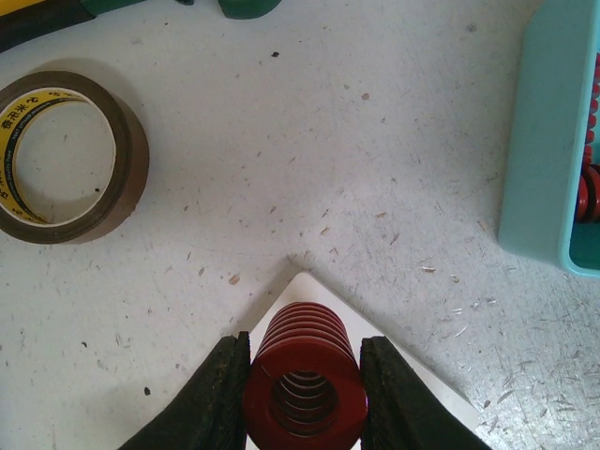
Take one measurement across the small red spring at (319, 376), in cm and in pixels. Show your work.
Physical size ~ 2.6 cm
Edge pixels: (249, 376), (360, 376)
Size in pixels = 360 - 249 = 111 px
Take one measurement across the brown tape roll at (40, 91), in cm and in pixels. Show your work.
Physical size ~ 9.6 cm
Edge pixels: (74, 73), (74, 242)
Size in pixels = 242 - 73 = 169 px
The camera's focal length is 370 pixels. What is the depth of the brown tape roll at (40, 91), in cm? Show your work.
Distance = focal length * physical size / size in pixels = 370 * 9.6 / 169 = 21.0 cm
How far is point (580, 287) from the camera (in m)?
0.195
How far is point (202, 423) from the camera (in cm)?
5.9
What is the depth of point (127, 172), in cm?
20.0
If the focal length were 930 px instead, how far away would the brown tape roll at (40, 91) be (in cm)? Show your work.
Distance = focal length * physical size / size in pixels = 930 * 9.6 / 169 = 52.8 cm
